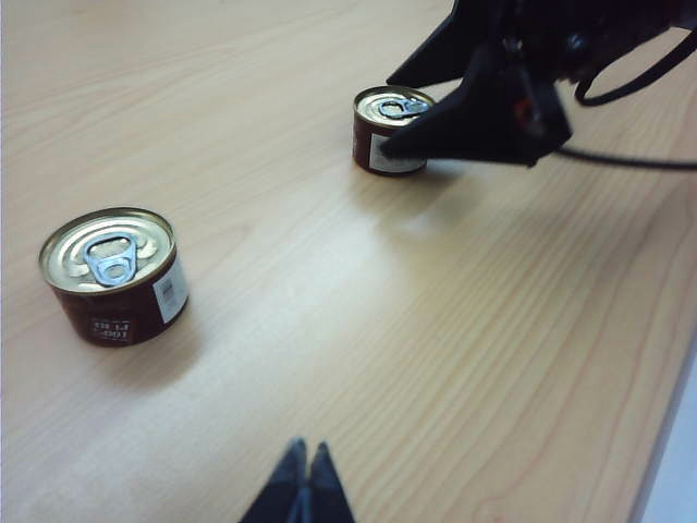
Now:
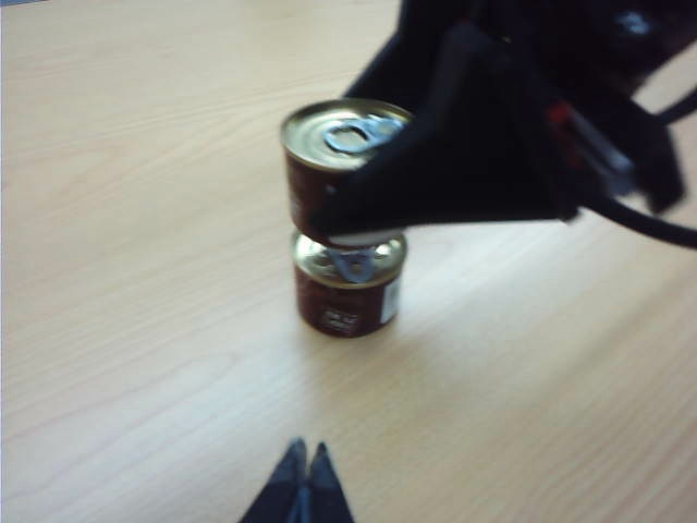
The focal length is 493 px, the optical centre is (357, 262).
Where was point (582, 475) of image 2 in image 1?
[365, 426]
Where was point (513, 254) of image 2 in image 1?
[310, 228]
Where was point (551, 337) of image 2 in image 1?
[343, 301]
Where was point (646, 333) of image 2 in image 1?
[429, 281]
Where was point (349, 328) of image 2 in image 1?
[127, 335]
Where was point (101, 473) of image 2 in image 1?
out of view
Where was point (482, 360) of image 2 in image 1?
[275, 337]
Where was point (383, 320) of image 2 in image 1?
[167, 319]
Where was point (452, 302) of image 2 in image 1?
[247, 286]
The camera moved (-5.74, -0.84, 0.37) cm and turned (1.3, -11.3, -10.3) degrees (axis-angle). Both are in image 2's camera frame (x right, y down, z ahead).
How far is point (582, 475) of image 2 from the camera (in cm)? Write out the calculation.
Match in image 1: (365, 426)
Lens distortion: small
Without the rotation = (365, 426) rotated by (-1.3, 11.3, 10.3) degrees = (432, 449)
Parallax in x = 432 - 582 = -150 px
Pixels from centre = 432 - 357 = 75 px
Depth = (focal length * move right - pixels from centre * move ahead) / parallax = (493 * (-5.74) - 75 * 0.37) / (-150) = (-2829.82 - 27.75) / (-150) = -2857.57 / (-150) = 19.1 cm
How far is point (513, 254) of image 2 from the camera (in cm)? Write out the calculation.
Match in image 1: (310, 228)
Lens distortion: small
Without the rotation = (310, 228) rotated by (-1.3, 11.3, 10.3) degrees = (413, 240)
Parallax in x = 413 - 513 = -100 px
Pixels from centre = 413 - 357 = 56 px
Depth = (focal length * move right - pixels from centre * move ahead) / parallax = (493 * (-5.74) - 56 * 0.37) / (-100) = (-2829.82 - 20.72) / (-100) = -2850.54 / (-100) = 28.5 cm
